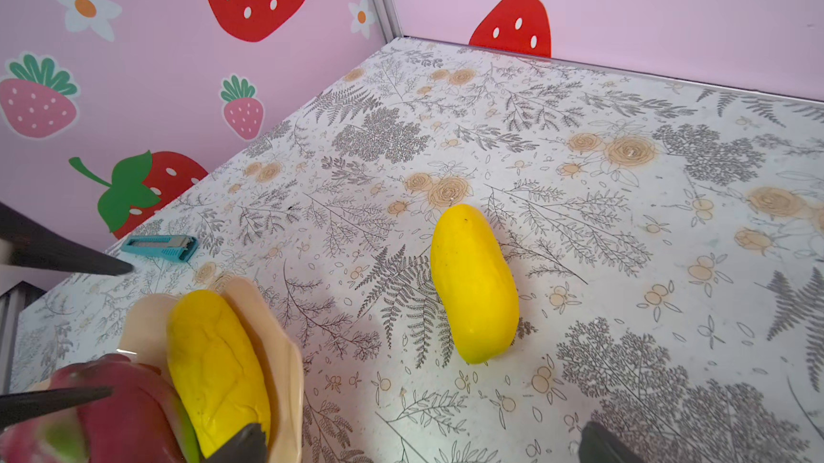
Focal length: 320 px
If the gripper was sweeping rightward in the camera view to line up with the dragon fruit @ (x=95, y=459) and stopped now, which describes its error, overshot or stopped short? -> Overshot.
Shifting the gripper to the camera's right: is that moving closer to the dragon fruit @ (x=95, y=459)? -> No.
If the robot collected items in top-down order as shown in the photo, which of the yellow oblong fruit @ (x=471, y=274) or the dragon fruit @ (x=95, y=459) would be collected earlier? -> The yellow oblong fruit.
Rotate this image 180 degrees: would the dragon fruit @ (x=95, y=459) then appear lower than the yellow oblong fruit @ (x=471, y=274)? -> No.
